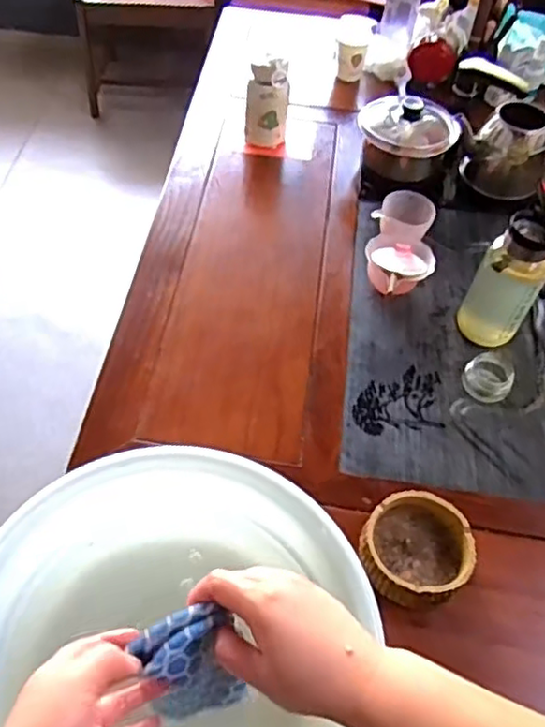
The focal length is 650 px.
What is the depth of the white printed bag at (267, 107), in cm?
115.8
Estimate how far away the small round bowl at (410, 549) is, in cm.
74.4
